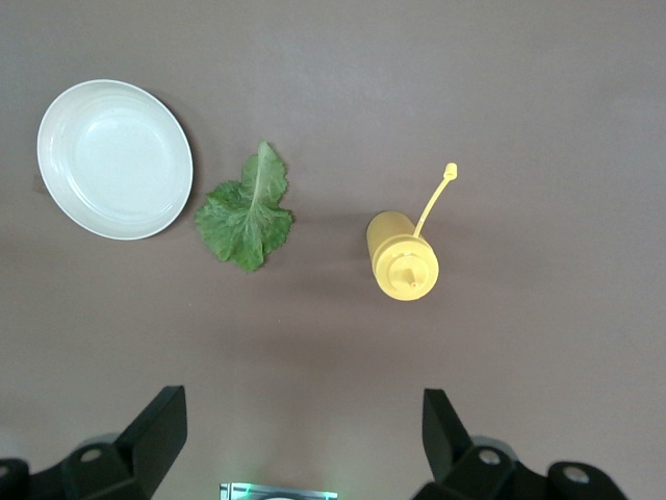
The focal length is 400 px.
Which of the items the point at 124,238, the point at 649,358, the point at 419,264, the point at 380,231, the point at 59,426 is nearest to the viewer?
the point at 419,264

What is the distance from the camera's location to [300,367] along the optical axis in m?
0.607

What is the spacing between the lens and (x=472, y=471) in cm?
9.9

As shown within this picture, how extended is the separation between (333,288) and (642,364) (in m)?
0.472

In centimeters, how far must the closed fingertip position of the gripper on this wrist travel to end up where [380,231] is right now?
31.2

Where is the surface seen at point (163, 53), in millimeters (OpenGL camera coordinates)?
(-213, 246, -495)

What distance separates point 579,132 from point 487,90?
0.131 m

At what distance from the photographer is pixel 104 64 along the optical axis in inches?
19.71

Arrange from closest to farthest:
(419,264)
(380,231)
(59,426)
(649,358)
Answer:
(419,264)
(380,231)
(649,358)
(59,426)

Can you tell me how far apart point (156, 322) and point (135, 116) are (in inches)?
11.41

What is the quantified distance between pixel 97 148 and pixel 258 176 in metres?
0.216

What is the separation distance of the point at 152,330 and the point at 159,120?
0.991 ft

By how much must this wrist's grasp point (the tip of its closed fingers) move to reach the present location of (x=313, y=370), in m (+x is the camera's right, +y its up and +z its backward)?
(-0.022, -0.119, -0.444)

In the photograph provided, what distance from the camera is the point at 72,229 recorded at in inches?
21.99

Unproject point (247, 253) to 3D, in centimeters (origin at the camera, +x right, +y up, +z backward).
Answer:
(-12.0, -0.3, -54.9)

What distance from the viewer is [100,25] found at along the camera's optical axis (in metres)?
0.489

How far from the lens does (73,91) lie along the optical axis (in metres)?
0.495

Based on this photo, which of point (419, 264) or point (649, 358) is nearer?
point (419, 264)

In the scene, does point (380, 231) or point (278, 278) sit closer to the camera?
point (380, 231)

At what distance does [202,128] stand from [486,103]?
362 mm

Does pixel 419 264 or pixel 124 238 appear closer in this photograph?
pixel 419 264

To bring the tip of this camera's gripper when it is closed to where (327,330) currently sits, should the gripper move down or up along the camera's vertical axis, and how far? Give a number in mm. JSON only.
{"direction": "down", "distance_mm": 56}

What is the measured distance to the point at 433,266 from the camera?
38.6cm

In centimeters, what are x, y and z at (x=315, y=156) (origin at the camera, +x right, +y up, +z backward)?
(-2.6, 12.3, -52.5)

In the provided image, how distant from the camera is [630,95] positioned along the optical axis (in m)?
0.494

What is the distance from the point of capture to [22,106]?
517mm

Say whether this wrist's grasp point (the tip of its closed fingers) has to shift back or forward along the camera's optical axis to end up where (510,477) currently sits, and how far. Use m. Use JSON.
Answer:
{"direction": "back", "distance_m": 0.066}
